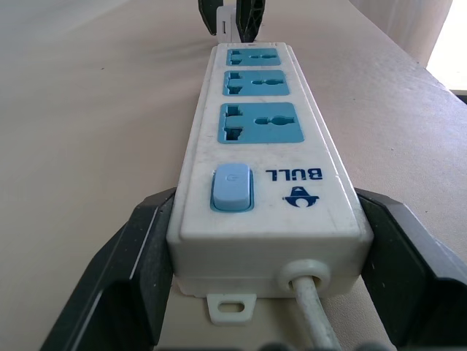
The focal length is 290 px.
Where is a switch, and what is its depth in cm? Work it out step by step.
Position in the image: (232, 183)
Edges: (213, 187), (249, 187)
Size in pixels = 249 - 213 = 36 px
Actual size ≈ 1.1 cm
Depth = focal length × actual size / size in pixels = 290 × 1.1 / 36 = 8.9 cm
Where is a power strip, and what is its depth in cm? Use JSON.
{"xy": [268, 213], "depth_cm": 8.1}
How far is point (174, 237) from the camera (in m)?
0.077
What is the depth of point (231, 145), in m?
0.107
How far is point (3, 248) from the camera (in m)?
0.114
